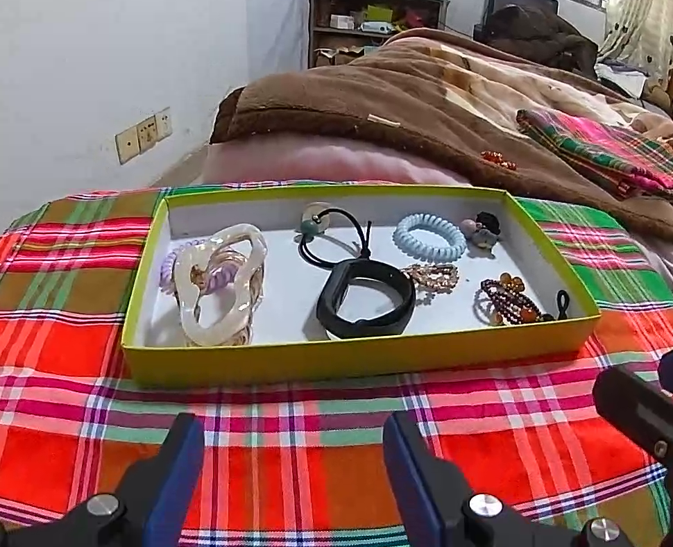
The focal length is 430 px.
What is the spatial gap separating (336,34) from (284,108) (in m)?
1.976

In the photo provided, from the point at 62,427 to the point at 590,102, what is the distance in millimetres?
1680

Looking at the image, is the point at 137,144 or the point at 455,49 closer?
the point at 137,144

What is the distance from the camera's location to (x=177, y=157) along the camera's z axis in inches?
52.44

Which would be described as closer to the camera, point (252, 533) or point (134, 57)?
point (252, 533)

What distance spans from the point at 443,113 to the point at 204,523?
0.600 m

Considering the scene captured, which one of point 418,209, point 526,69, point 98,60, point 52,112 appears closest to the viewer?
point 418,209

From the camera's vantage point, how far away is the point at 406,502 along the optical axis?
0.090m

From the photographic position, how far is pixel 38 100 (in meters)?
0.738

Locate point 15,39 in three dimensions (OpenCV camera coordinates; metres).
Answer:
(-0.656, -0.527, 0.614)

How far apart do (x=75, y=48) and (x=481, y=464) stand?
112.3 centimetres

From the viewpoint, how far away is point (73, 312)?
0.238m

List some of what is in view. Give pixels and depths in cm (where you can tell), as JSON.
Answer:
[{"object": "plaid cloth", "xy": [298, 487], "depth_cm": 17.2}, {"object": "black wristband", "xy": [365, 301], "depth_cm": 26.7}, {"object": "pale blue coil tie", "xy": [430, 239]}, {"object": "purple coil hair tie", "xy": [168, 273]}, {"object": "shallow yellow-green tray", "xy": [354, 358], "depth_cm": 20.9}, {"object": "beaded bracelet", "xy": [506, 301]}]

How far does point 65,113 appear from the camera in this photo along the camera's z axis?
2.719 ft

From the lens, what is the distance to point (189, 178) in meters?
1.429

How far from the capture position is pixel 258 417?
19.7 centimetres

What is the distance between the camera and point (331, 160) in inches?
19.14

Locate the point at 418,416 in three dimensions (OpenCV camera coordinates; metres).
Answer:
(0.042, 0.071, 0.205)
